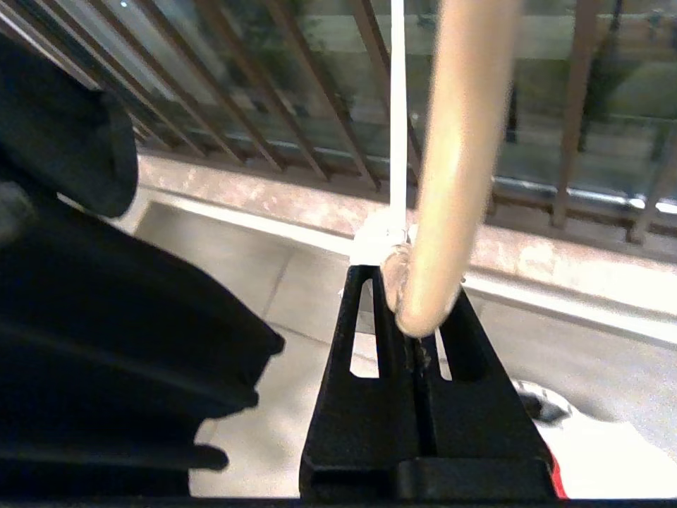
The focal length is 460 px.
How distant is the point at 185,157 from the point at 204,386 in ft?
2.77

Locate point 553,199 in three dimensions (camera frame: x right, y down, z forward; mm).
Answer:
(347, -88, 726)

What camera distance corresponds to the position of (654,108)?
1.727 feet

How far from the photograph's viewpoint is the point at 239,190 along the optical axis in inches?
46.60

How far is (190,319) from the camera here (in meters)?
0.57

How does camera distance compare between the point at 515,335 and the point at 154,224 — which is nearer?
the point at 515,335

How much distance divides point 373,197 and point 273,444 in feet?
2.38

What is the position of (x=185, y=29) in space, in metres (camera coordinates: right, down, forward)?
(-0.274, -0.398, 0.822)

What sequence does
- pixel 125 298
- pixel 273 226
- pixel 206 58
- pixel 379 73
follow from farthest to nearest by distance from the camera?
1. pixel 273 226
2. pixel 206 58
3. pixel 379 73
4. pixel 125 298

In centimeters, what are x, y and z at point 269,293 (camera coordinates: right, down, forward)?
(-20.1, 11.4, 132.9)

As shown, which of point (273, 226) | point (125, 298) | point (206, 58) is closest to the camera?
point (125, 298)

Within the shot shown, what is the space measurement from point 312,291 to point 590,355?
0.70 metres

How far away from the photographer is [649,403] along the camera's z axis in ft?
2.86

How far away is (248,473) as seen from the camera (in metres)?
1.25

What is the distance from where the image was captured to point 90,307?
457 mm

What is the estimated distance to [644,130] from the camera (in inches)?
22.30

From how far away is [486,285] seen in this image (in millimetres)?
1000

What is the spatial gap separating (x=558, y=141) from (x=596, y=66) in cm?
17.1

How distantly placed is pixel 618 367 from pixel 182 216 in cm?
127.1

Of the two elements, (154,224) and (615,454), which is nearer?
(615,454)

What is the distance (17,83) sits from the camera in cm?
38.4

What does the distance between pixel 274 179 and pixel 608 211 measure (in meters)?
0.72

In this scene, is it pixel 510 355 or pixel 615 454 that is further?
pixel 510 355
